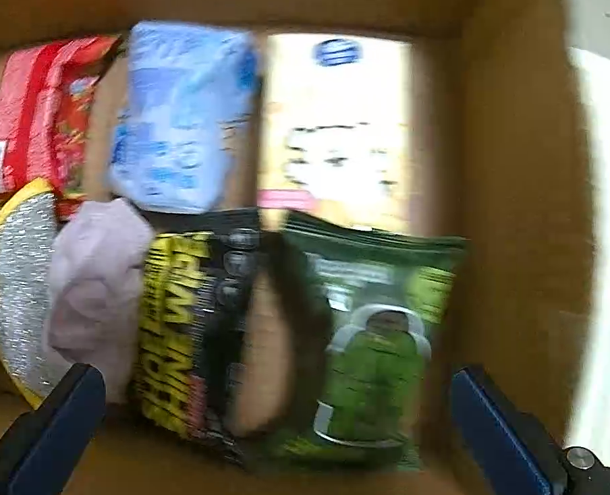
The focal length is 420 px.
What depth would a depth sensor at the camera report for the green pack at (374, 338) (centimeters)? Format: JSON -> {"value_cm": 16.4}
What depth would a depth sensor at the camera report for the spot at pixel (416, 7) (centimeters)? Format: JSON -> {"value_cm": 20.1}
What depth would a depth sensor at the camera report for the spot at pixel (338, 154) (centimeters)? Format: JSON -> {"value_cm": 17.4}
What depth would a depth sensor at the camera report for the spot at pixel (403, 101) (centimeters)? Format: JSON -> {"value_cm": 17.7}
